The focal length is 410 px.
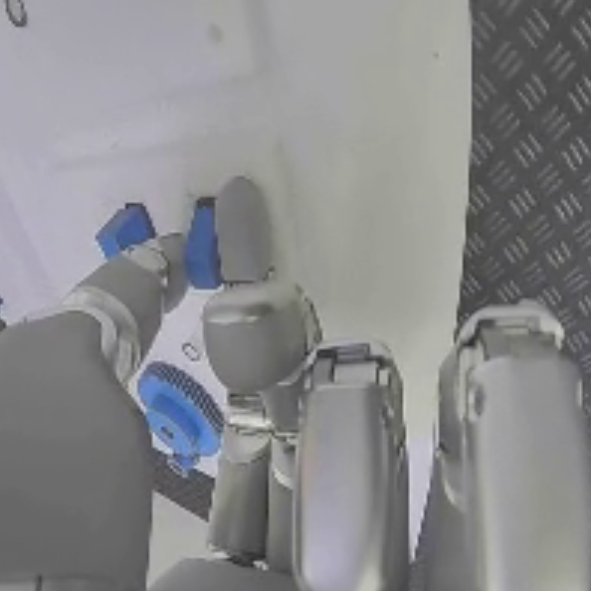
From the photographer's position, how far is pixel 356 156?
0.108 metres

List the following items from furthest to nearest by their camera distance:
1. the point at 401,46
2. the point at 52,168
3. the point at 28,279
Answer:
the point at 28,279, the point at 52,168, the point at 401,46

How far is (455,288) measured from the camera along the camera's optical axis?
0.388ft

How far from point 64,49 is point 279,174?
8.3cm

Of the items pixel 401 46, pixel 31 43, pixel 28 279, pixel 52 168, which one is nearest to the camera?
pixel 401 46

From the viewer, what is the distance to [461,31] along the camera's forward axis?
0.272ft

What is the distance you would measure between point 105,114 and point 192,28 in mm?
48

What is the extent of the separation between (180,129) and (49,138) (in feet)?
0.237

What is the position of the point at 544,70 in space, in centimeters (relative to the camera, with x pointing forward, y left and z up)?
(8.8, -6.3, 4.4)

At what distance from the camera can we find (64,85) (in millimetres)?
124

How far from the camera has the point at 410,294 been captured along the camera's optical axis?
0.126 meters

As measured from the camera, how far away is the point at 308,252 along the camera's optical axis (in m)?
0.130

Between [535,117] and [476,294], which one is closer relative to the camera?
[535,117]

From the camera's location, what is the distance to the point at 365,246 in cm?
12.2

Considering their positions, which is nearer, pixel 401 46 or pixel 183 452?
pixel 401 46

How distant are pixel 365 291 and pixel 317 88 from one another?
54 millimetres

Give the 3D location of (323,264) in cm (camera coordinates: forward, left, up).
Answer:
(13.1, -0.9, 0.8)

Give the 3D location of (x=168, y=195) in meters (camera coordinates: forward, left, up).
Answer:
(0.135, 0.043, 0.028)

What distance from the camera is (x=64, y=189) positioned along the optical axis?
0.523 ft

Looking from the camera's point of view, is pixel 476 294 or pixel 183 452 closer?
pixel 476 294

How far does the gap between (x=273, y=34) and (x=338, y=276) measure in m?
0.062

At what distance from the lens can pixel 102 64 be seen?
113 millimetres
